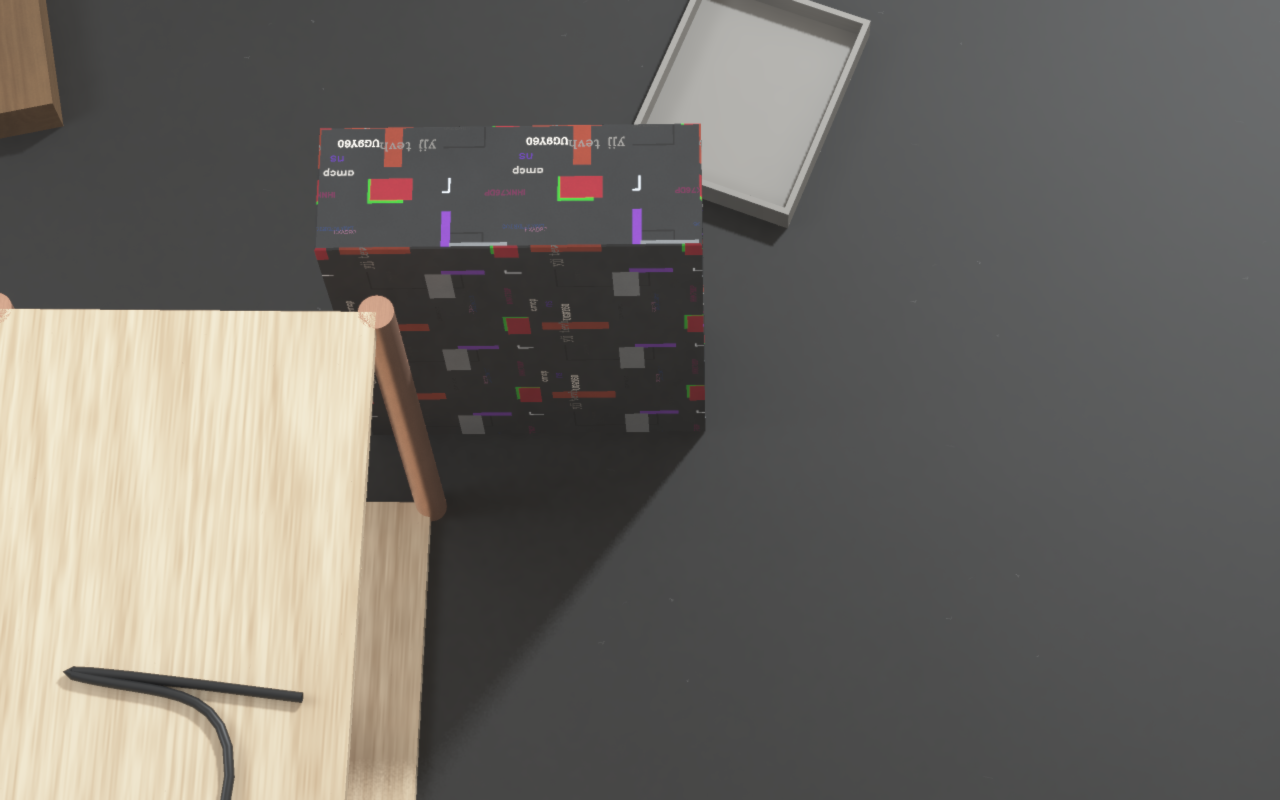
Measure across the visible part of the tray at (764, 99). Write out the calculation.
Actual size ≈ 9.6 cm
Edges: (664, 57), (829, 127)
Size in pixels = √((829 - 664)² + (127 - 57)²) = 179 px
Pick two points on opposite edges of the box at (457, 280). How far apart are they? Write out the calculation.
Actual size ≈ 16.7 cm
Edges: (324, 282), (703, 277)
Size in pixels = √((703 - 324)² + (282 - 277)²) = 379 px
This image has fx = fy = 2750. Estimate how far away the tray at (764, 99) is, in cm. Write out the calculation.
Distance = focal length · actual size / size in pixels = 2750 · 9.6 / 179 = 147.5 cm
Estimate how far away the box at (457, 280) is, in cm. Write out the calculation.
Distance = focal length · actual size / size in pixels = 2750 · 16.7 / 379 = 121.2 cm
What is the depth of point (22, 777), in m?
1.074
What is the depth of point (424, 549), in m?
1.349
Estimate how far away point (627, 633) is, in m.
1.336
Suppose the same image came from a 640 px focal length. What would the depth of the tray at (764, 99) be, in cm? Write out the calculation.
Distance = focal length · actual size / size in pixels = 640 · 9.6 / 179 = 34.3 cm
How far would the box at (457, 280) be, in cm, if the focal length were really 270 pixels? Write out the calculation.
Distance = focal length · actual size / size in pixels = 270 · 16.7 / 379 = 11.9 cm
